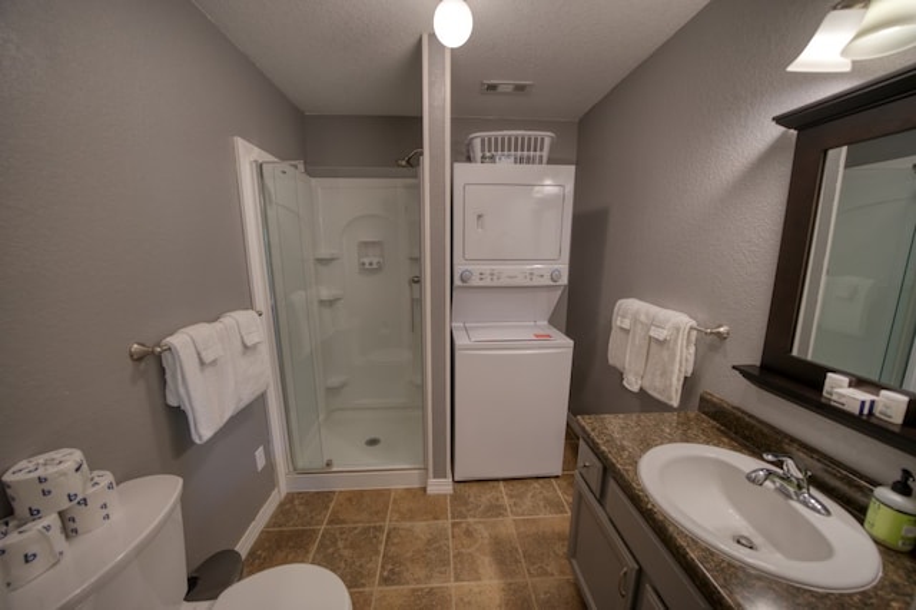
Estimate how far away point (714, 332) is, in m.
1.197
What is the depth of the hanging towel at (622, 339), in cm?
162.6
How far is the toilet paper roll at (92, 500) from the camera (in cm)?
71.8
